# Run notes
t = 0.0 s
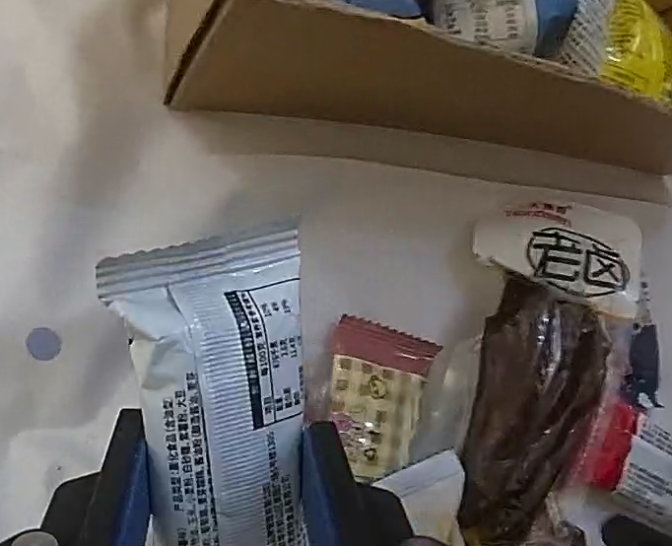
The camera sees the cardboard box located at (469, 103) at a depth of 18.5 centimetres.
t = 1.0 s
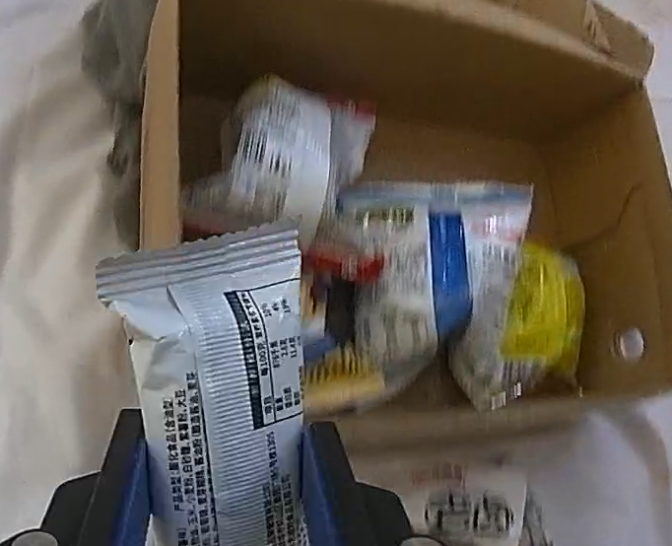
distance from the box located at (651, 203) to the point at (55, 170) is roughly 33.8 centimetres
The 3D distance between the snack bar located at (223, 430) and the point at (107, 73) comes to 28.6 centimetres.
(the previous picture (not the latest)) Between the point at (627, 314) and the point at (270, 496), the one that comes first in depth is the point at (270, 496).
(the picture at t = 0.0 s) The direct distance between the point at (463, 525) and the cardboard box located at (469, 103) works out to 13.3 centimetres.
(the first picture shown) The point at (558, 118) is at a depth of 19.5 centimetres.
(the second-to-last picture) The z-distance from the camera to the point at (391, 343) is 20.1 centimetres.
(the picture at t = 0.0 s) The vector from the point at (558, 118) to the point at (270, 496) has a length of 15.5 centimetres.
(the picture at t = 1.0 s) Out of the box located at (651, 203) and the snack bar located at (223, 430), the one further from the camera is the box.
